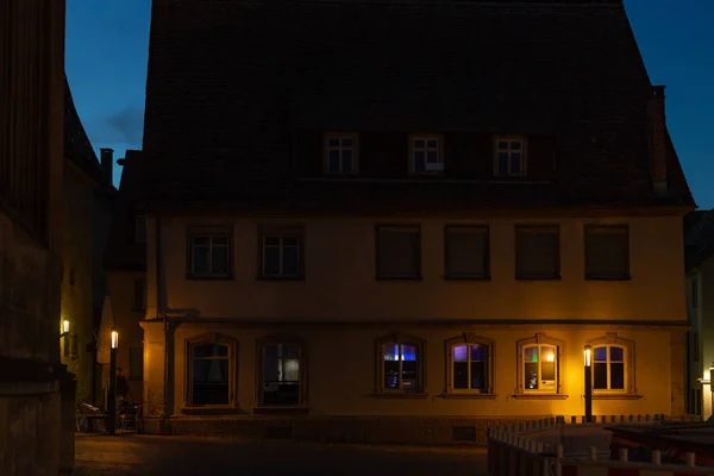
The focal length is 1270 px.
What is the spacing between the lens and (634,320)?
34781 millimetres

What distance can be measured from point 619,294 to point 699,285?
61.5 feet

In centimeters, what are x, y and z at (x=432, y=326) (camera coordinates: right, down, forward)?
(205, 241, 3444)

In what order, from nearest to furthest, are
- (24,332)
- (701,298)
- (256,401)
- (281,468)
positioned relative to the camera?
(24,332), (281,468), (256,401), (701,298)

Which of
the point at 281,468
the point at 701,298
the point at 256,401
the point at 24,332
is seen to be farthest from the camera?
the point at 701,298

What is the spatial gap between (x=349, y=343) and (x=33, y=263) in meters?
23.0

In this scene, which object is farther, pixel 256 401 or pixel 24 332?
pixel 256 401

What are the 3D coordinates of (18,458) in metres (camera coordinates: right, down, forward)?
(-2.84, 1.85, 10.62)

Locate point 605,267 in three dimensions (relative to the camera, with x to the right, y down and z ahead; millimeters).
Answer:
(6815, 801, 34844)

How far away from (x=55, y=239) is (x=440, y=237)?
868 inches

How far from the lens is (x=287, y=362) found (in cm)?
3425

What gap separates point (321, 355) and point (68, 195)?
438 inches

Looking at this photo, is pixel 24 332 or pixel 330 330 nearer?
pixel 24 332

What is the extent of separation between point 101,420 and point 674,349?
55.8 ft

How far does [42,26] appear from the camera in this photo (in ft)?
41.9

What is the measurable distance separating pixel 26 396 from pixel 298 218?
23.4 m

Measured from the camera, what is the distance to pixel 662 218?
34.8 meters

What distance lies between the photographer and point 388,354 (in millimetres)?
34562

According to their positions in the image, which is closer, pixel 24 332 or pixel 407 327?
pixel 24 332

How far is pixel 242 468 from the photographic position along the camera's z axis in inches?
931

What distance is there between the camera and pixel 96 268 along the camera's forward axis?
51156mm

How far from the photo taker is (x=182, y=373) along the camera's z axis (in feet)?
111

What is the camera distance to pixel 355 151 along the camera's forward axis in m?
35.3
